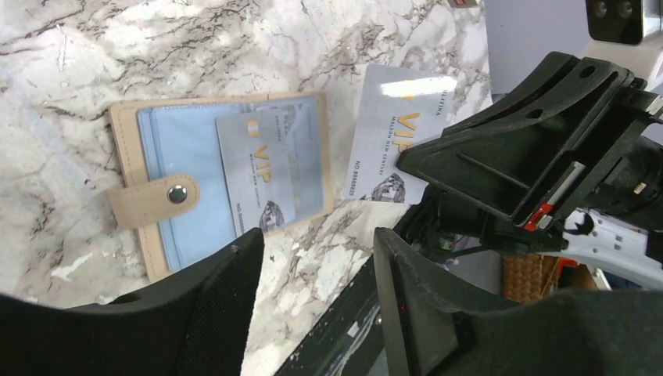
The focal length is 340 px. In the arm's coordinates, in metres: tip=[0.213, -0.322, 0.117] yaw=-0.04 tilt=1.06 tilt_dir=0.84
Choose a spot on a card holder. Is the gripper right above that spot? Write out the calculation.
Card holder: at (144, 160)
Spot straight below the gripper: (204, 207)
Gap right in the image: about -0.033 m
Gap up in the image: about 0.031 m
Image right, in the arm's axes = (cos(yaw), sin(yaw)) = (cos(-0.04), sin(-0.04)) = (0.999, -0.040)
Image up, in the arm's axes = (-sin(yaw), cos(yaw)) = (0.040, 0.999)
Move = gap right * image right + gap up * image up = -0.033 * (0.999, -0.040) + 0.031 * (0.040, 0.999) = (-0.032, 0.032) m
New position = tip + move = (0.213, -0.322) + (-0.032, 0.032) = (0.181, -0.290) m
Length of the move = sqrt((-0.032)^2 + 0.032^2) = 0.045 m
Lined up (within 0.02 m)? 0.045 >= 0.02, so no
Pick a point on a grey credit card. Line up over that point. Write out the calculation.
Grey credit card: at (406, 94)
Spot straight below the gripper: (204, 207)
Gap right in the image: about 0.072 m
Gap up in the image: about 0.067 m
Image right, in the arm's axes = (cos(yaw), sin(yaw)) = (cos(-0.04), sin(-0.04)) = (0.999, -0.040)
Image up, in the arm's axes = (-sin(yaw), cos(yaw)) = (0.040, 0.999)
Move = gap right * image right + gap up * image up = 0.072 * (0.999, -0.040) + 0.067 * (0.040, 0.999) = (0.075, 0.064) m
New position = tip + move = (0.213, -0.322) + (0.075, 0.064) = (0.288, -0.258) m
Length of the move = sqrt(0.075^2 + 0.064^2) = 0.099 m
Lined up before the move (within 0.02 m)? 0.099 >= 0.02, so no
